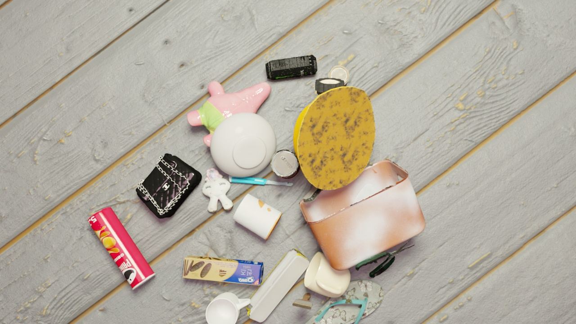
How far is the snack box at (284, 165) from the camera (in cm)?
106.8
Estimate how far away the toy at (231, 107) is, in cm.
110.1
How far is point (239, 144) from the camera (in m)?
1.027
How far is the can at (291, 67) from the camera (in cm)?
111.7
